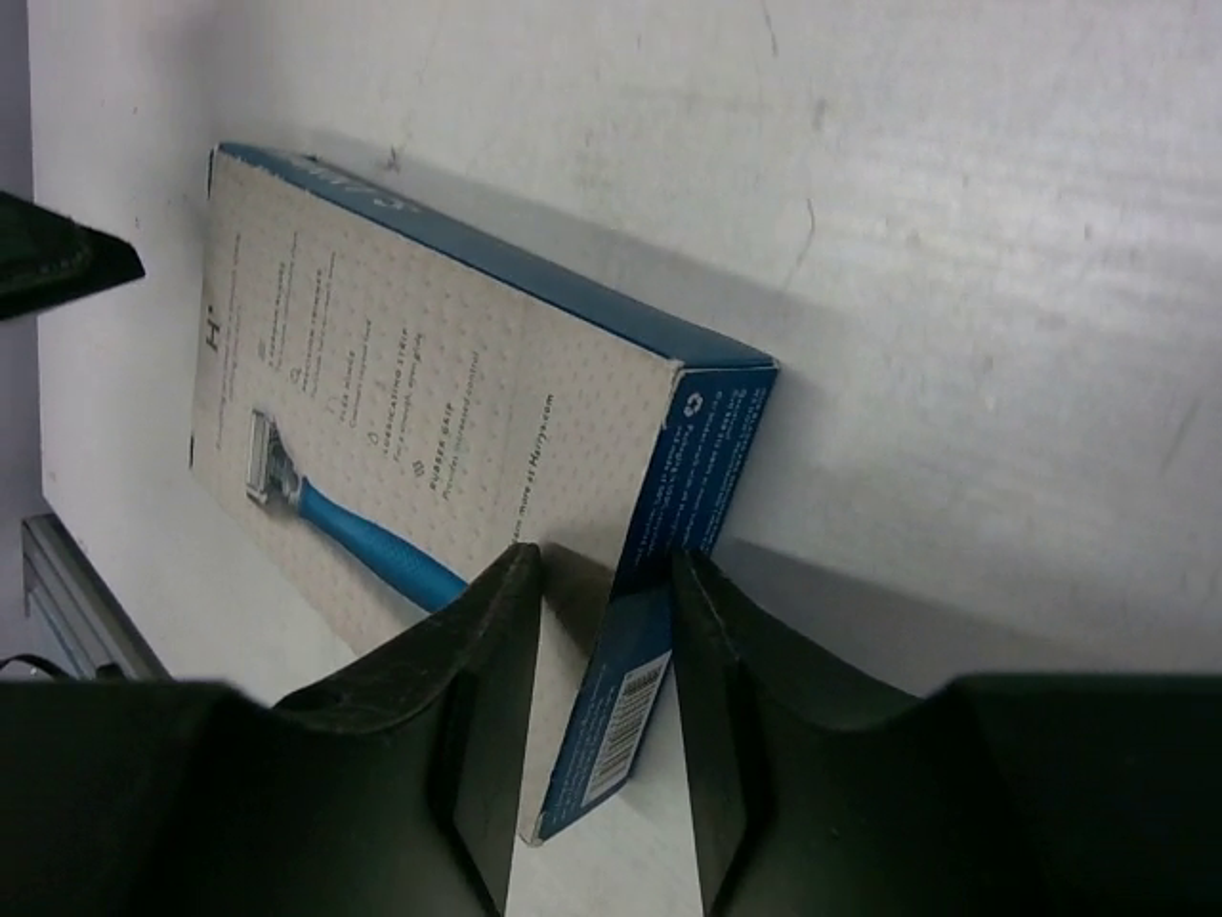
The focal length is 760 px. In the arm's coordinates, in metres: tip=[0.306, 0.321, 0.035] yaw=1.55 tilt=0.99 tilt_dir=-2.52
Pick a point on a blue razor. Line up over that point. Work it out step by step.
Blue razor: pixel (401, 564)
Where the gripper would land: (592, 550)
Offset right in the image ≈ -0.057 m
Offset up in the image ≈ -0.012 m
Image right, in the arm's axes = (cos(yaw), sin(yaw)) = (cos(1.55), sin(1.55)) = (0.021, 1.000)
Image up, in the arm's axes = (-sin(yaw), cos(yaw)) = (-1.000, 0.021)
Move = offset right · image right + offset up · image up = -0.057 · (0.021, 1.000) + (-0.012) · (-1.000, 0.021) = (0.011, -0.057) m
Goal = tip + move = (0.306, 0.321) + (0.011, -0.057) = (0.317, 0.264) m
Distance to move = √(0.011² + (-0.057)²) = 0.058 m
Lined up to begin with (within 0.02 m)? 0.058 ≥ 0.02, so no
